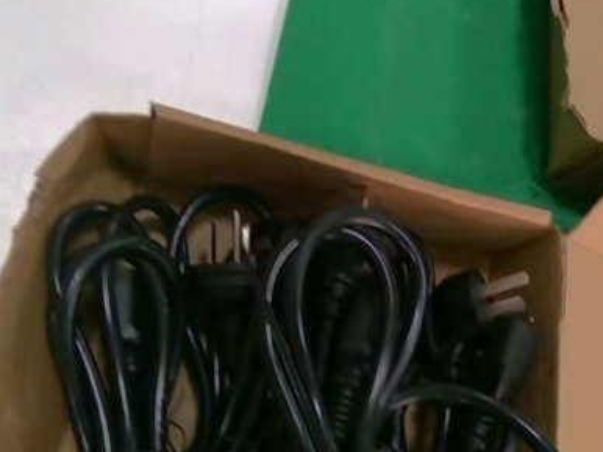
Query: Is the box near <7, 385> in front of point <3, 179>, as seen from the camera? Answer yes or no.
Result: Yes.
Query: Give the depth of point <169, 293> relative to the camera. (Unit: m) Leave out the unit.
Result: 0.238
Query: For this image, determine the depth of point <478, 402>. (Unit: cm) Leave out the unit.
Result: 21.4
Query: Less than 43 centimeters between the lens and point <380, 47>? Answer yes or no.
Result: Yes.
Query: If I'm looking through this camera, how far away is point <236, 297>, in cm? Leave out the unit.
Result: 23.9
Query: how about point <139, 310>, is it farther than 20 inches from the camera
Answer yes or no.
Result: No.
